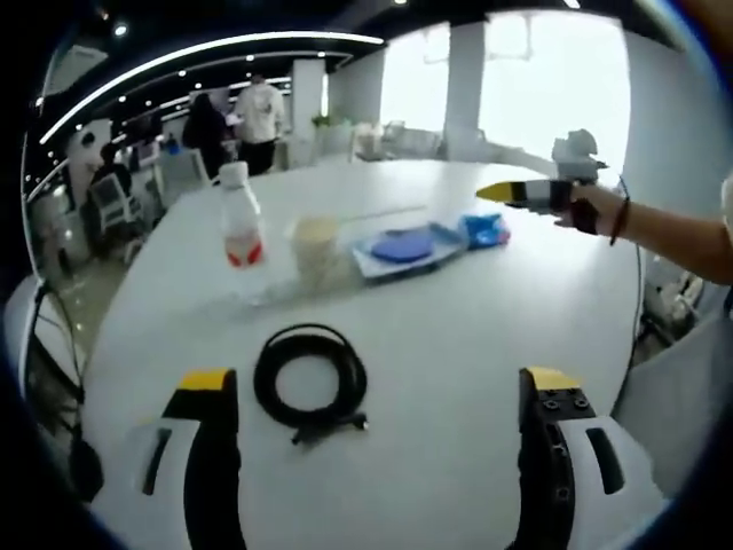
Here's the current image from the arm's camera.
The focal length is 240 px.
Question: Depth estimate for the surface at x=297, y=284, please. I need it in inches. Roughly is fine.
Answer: 13 in

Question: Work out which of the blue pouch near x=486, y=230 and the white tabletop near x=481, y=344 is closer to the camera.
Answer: the white tabletop

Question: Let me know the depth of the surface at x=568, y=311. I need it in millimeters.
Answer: 289 mm

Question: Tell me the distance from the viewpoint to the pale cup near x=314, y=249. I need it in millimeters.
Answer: 272 mm

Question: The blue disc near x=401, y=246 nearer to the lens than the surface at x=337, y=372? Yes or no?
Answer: no

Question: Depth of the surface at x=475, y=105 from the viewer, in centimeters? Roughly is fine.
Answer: 218 cm

